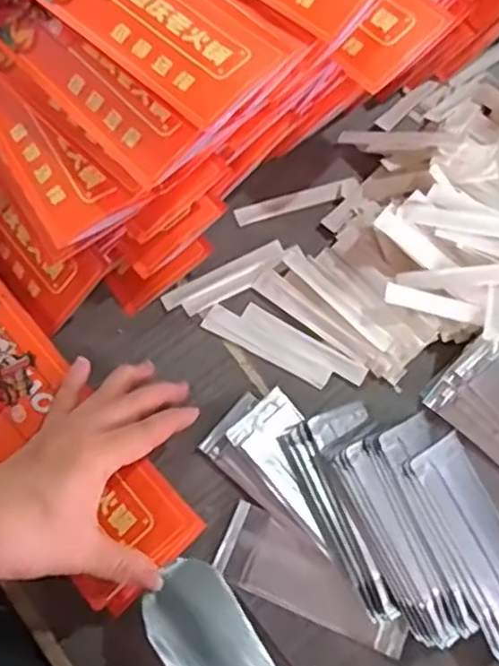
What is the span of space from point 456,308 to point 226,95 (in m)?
0.204

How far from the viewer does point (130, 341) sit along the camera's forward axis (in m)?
0.464

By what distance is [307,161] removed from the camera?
49.7cm

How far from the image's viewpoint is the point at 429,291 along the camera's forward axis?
1.487 feet

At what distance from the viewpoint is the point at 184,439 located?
1.474ft

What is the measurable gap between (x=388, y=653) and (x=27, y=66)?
1.397ft

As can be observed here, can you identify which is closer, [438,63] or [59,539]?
[59,539]

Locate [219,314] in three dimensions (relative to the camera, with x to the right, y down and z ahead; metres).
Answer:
(-0.022, -0.014, 0.465)

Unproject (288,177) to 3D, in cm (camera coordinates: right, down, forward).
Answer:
(2.8, -11.4, 49.5)

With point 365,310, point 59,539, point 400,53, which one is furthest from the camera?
point 365,310

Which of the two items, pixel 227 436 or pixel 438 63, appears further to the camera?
pixel 438 63

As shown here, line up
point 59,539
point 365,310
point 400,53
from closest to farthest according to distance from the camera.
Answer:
point 59,539 → point 400,53 → point 365,310

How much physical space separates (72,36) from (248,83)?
119 mm

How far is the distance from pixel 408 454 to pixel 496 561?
0.085 metres

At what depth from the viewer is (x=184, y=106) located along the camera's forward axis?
0.375m

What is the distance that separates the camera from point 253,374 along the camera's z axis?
45.8 centimetres

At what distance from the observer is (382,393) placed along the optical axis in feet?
1.513

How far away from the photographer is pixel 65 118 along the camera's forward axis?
1.362 feet

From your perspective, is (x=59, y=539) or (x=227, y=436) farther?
(x=227, y=436)

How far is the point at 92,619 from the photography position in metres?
0.424

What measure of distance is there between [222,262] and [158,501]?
170 millimetres

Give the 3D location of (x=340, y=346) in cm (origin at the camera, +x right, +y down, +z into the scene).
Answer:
(6.1, 0.8, 46.5)

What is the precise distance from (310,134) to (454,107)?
0.102 metres
